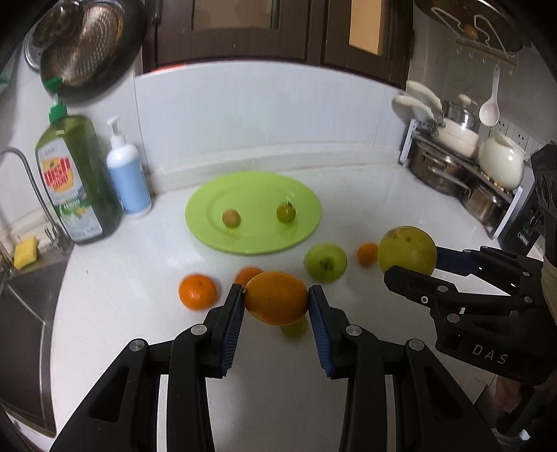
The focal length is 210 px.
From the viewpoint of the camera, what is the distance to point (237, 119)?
37.5 centimetres

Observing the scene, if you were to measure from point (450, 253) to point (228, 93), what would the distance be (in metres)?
0.418

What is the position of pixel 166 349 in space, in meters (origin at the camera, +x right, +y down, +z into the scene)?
(-0.043, 0.045, 0.068)

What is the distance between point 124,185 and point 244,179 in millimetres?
227

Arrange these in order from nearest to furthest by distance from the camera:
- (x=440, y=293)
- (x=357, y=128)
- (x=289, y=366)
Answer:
(x=440, y=293) < (x=289, y=366) < (x=357, y=128)

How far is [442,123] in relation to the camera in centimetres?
41.0

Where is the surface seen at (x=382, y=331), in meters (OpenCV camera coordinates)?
(0.122, 0.110, 0.207)

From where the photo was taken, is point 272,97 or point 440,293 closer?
point 440,293

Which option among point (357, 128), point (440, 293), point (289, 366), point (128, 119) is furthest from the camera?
point (357, 128)

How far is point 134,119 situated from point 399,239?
0.439 meters

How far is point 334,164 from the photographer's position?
52.0 centimetres

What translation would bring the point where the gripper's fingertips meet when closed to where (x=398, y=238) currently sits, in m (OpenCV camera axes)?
(0.088, -0.033, 0.005)

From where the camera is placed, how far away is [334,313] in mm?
90

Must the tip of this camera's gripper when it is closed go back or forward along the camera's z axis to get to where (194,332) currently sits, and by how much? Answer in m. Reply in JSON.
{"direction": "back", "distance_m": 0.057}

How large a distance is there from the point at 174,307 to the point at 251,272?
10.2 centimetres

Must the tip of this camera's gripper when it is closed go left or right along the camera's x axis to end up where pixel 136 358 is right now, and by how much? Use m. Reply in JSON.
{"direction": "left", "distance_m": 0.050}

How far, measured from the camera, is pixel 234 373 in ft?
0.565

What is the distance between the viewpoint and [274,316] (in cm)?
10.7

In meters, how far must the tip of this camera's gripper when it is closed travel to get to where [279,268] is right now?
0.142

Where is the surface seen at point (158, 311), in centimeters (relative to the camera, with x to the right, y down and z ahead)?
(-13.8, 8.8, 21.3)

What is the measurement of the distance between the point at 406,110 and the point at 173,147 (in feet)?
2.164

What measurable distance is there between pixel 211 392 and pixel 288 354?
86 millimetres

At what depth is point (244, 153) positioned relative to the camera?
428mm

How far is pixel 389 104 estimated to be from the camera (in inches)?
18.10

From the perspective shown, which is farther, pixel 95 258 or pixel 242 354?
pixel 95 258

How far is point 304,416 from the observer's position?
0.468 ft

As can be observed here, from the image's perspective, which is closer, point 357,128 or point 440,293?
point 440,293
